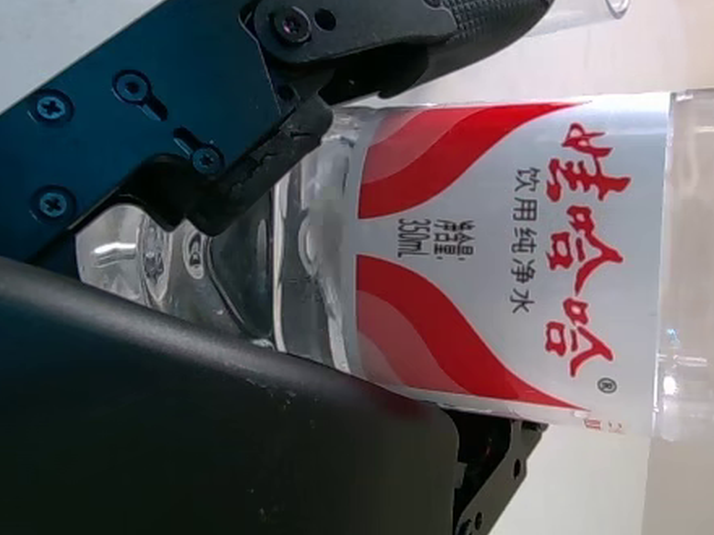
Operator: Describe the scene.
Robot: A clear plastic bottle with a printed label lies sideways in the view, next to dark gripper parts. The label is white with red curved bands and Chinese characters. The background is a pale, plain surface.
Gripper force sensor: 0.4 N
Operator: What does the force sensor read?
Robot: The gripper force sensor reads 0.4 N.
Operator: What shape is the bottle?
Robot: Roughly cylindrical
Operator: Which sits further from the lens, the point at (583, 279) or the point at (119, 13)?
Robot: The point at (119, 13).
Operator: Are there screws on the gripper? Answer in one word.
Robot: Yes
